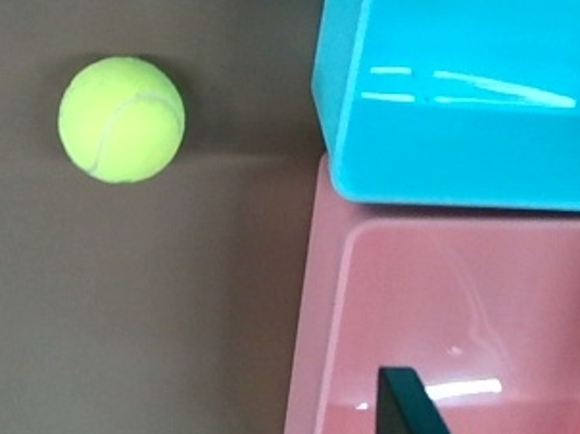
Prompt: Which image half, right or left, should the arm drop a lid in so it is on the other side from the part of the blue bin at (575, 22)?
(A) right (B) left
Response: B

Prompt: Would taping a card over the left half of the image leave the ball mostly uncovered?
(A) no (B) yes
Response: A

